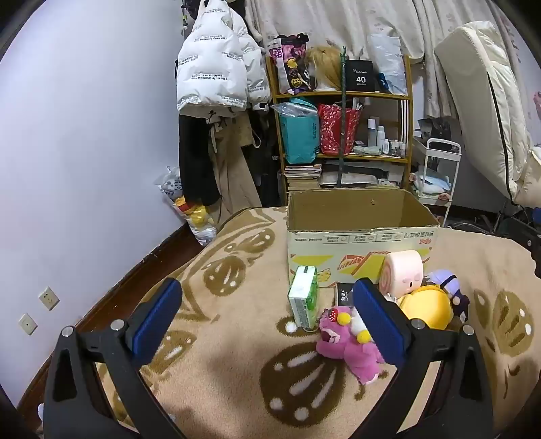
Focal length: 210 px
camera to the point at <163, 235> distance pls
Give it in millimeters. Answer: 1144 mm.
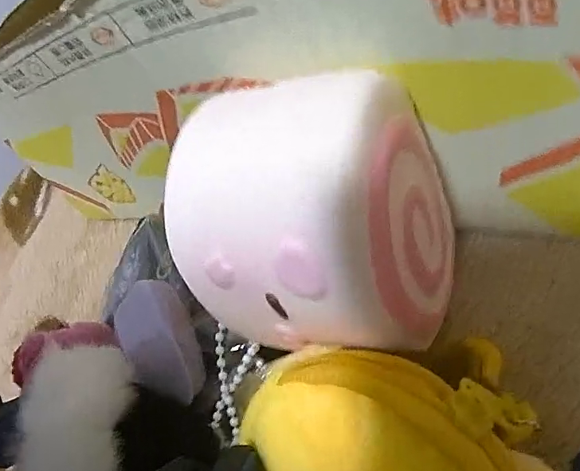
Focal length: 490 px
camera to the point at <387, 395> distance pls
Give it in millimeters. Answer: 85 mm.
